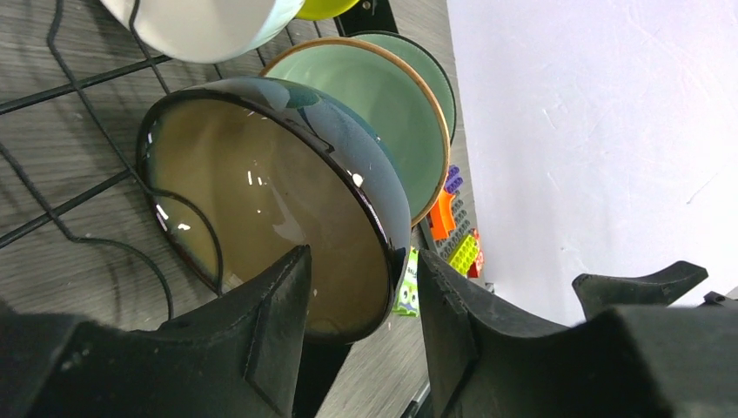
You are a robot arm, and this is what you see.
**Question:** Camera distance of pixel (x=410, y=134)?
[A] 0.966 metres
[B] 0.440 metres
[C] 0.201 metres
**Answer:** C

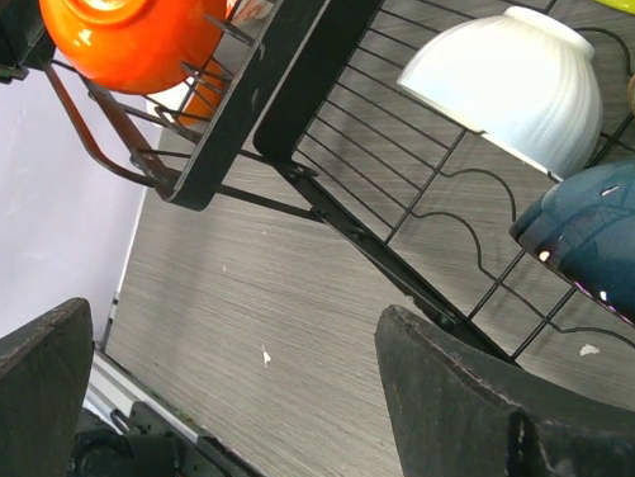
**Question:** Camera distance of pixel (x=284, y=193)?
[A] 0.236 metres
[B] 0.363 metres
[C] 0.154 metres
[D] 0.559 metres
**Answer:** D

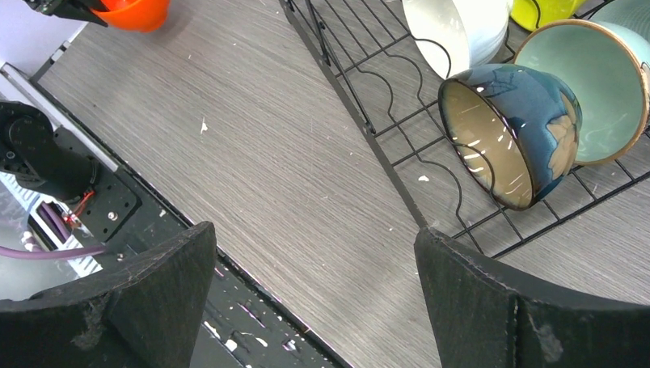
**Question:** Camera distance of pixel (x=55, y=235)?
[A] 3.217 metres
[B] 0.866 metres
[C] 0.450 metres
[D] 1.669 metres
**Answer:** C

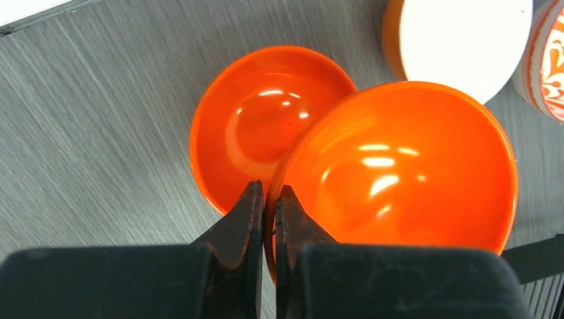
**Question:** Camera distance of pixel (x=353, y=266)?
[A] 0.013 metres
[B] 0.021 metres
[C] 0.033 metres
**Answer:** C

